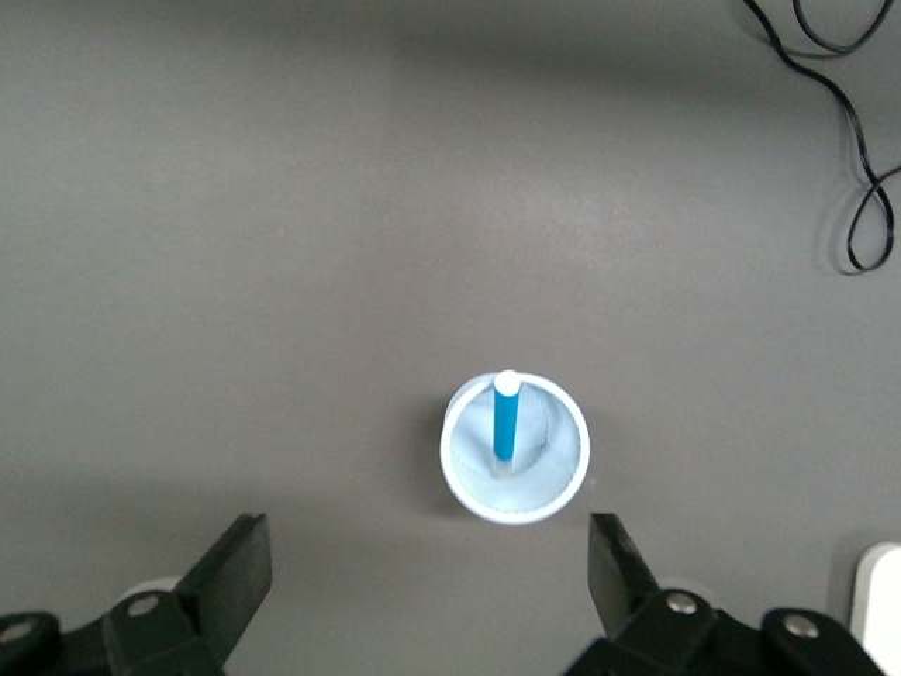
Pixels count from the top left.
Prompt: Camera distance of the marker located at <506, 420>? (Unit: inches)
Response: 13.2 in

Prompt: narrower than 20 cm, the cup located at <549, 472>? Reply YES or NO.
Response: YES

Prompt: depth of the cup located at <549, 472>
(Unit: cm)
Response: 37.9 cm

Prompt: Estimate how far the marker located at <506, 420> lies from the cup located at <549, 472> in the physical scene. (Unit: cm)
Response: 7.0 cm

